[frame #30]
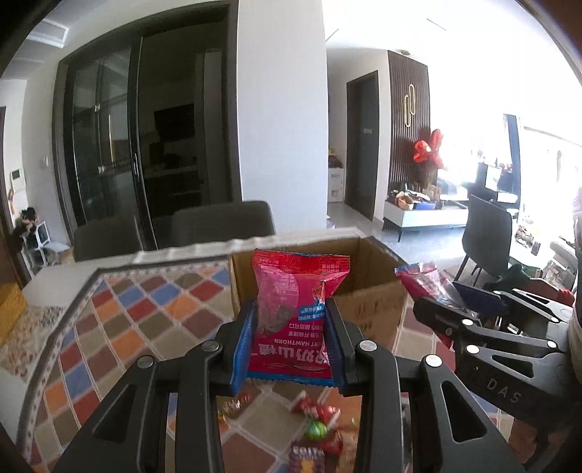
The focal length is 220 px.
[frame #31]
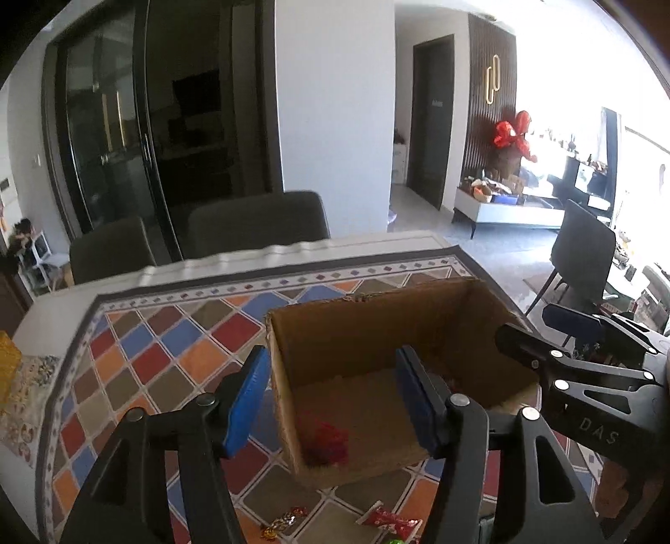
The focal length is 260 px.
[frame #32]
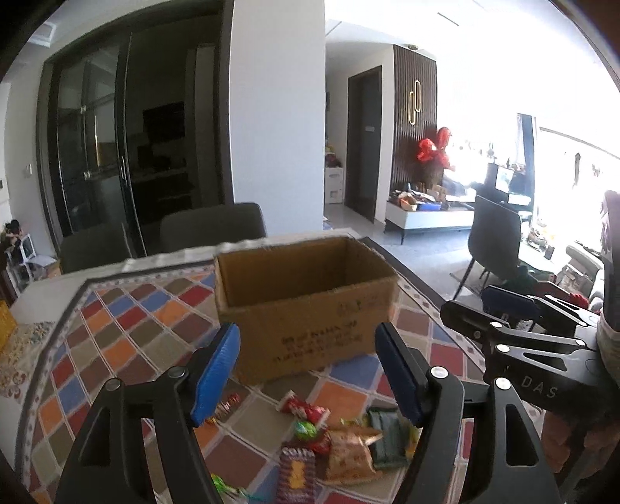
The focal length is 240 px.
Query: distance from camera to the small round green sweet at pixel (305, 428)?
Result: 23.6 cm.
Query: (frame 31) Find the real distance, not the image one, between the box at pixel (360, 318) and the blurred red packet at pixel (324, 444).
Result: 14.1 cm.
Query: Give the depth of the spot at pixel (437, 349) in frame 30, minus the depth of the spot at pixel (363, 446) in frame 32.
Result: 11.1 cm.
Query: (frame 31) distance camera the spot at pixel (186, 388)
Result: 31.5 cm.
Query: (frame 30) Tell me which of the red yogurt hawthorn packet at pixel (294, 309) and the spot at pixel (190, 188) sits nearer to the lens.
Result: The red yogurt hawthorn packet at pixel (294, 309).
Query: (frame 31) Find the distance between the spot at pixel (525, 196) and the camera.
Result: 216.6 cm.
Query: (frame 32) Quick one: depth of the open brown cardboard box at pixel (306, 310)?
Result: 26.7 cm.
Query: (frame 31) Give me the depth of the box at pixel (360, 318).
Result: 25.9 cm.
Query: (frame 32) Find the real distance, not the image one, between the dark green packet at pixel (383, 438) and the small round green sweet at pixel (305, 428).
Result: 9.8 cm.
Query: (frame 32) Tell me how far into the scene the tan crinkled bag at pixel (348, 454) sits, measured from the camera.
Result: 19.5 cm.
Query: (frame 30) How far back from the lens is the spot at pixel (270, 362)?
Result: 10.0 cm.
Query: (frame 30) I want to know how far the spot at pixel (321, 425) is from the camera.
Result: 20.9 cm.
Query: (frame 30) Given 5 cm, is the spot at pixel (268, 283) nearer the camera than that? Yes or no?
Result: No.
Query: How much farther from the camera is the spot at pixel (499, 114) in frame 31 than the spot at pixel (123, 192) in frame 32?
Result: 52.9 cm.
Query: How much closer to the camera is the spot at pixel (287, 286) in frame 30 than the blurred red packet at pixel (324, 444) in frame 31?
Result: 12.5 cm.
